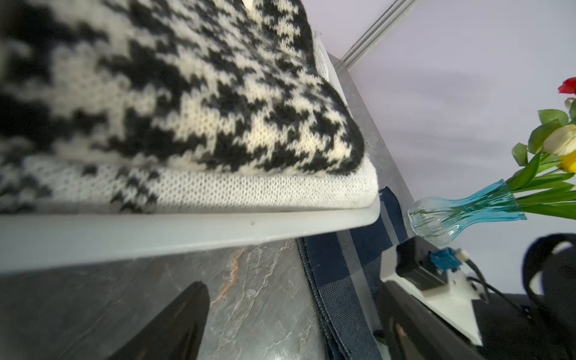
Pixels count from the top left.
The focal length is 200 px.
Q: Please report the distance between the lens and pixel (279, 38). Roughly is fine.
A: ~17 cm.
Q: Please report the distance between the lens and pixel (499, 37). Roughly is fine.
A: ~50 cm.
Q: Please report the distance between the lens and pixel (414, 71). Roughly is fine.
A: ~62 cm.
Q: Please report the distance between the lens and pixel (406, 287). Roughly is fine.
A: ~18 cm.
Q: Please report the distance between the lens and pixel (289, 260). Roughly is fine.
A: ~23 cm.
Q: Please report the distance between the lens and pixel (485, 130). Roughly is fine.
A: ~54 cm.
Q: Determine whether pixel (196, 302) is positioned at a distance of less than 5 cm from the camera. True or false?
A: False.
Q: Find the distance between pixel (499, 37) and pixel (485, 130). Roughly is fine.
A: ~21 cm.
